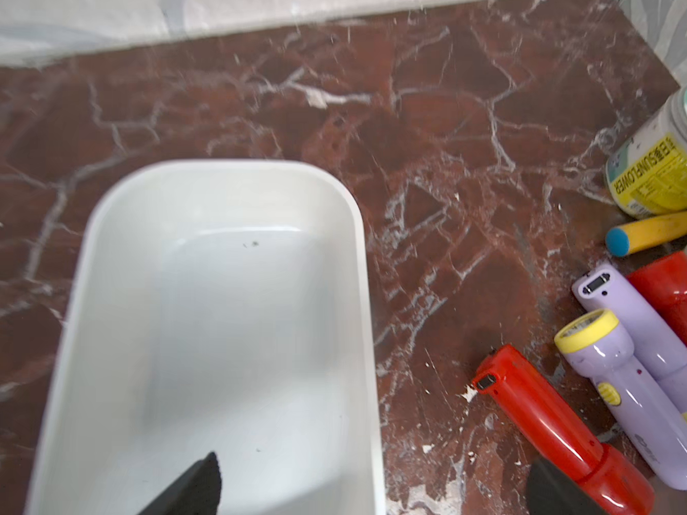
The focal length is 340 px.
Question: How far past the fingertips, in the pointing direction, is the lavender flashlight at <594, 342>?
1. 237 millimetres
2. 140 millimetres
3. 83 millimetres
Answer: 2. 140 millimetres

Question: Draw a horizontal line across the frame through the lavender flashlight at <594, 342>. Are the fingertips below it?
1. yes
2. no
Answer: 1. yes

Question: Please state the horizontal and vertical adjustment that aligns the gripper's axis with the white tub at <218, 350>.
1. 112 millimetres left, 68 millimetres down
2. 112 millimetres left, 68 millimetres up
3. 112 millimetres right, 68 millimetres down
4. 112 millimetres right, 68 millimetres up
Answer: 1. 112 millimetres left, 68 millimetres down

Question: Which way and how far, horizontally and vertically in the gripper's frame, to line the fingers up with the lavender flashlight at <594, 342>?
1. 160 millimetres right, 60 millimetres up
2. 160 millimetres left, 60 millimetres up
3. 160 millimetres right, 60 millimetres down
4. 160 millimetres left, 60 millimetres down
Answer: 3. 160 millimetres right, 60 millimetres down

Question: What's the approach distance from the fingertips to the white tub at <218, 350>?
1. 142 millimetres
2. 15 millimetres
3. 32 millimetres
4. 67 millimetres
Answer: 1. 142 millimetres

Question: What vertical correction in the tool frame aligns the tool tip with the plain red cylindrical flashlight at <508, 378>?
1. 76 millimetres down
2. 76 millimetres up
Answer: 1. 76 millimetres down

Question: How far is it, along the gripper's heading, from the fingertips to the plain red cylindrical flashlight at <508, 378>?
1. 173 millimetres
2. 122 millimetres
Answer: 2. 122 millimetres

